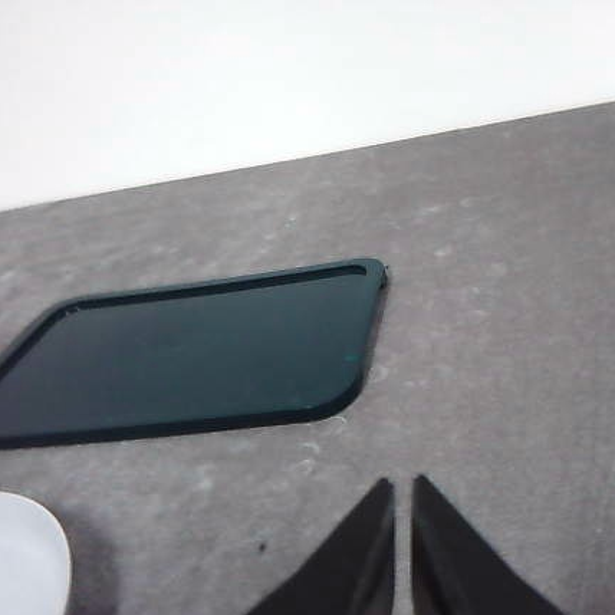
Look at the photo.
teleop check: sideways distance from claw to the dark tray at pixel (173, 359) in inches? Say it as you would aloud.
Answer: six inches left
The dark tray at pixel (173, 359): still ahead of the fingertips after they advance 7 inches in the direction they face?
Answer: yep
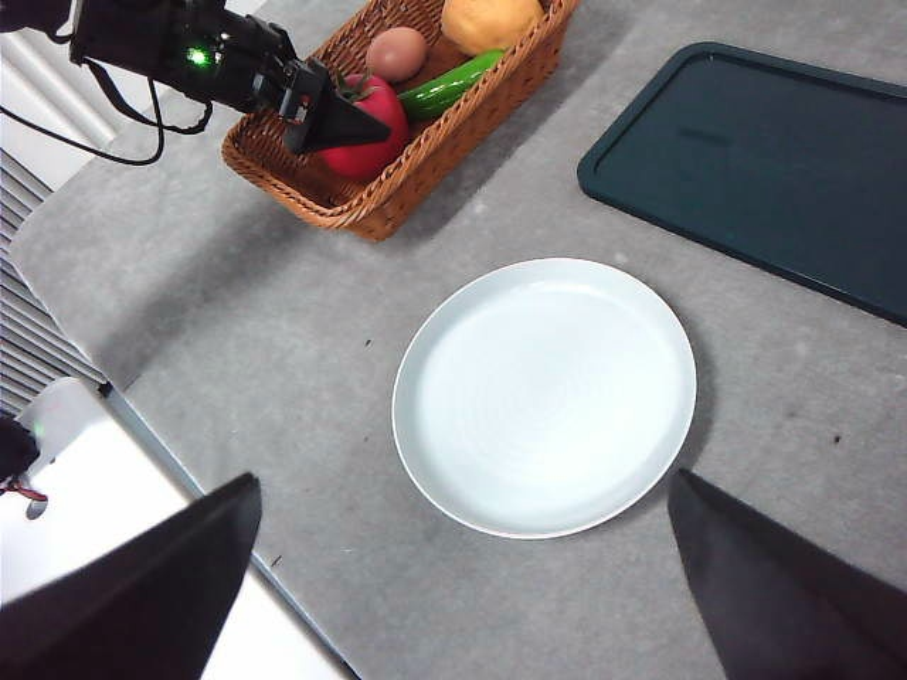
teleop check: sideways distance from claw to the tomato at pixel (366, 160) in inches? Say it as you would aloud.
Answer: three inches left
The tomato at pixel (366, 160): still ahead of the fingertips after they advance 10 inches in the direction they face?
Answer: yep
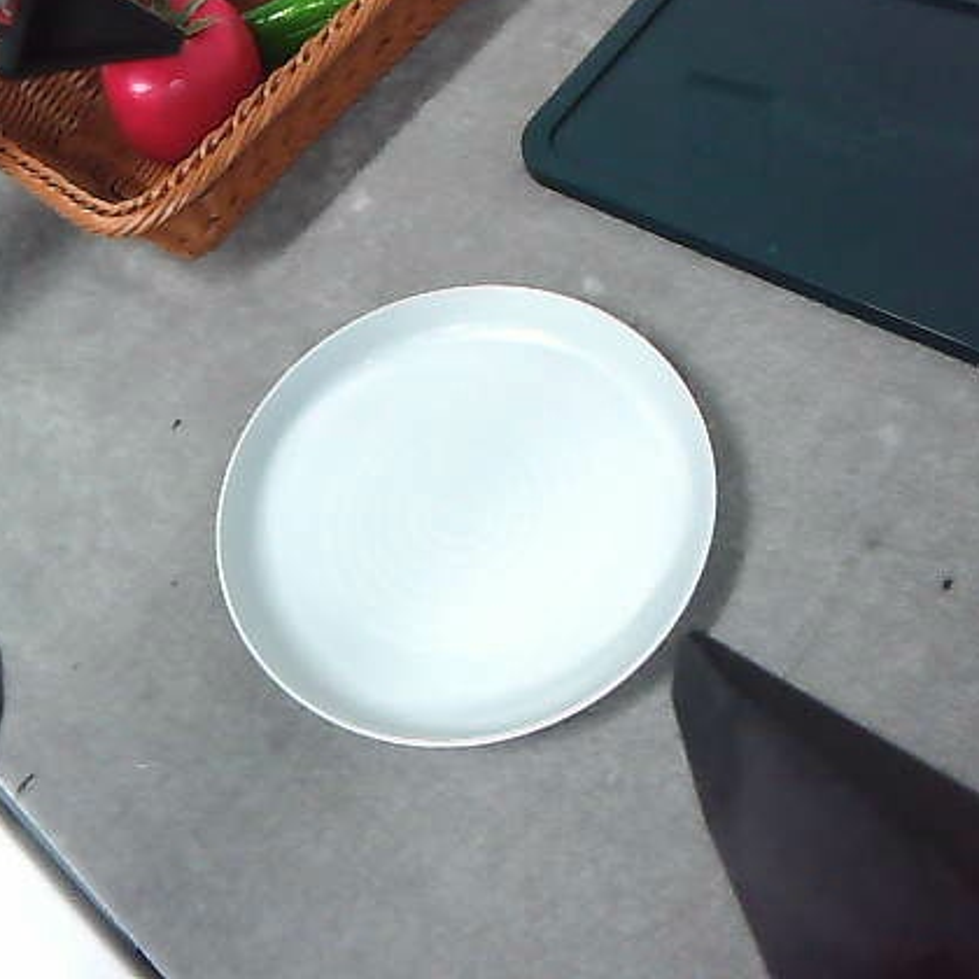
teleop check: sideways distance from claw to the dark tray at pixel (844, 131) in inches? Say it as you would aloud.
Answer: eight inches right
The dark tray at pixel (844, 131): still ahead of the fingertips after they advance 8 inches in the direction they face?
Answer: yep
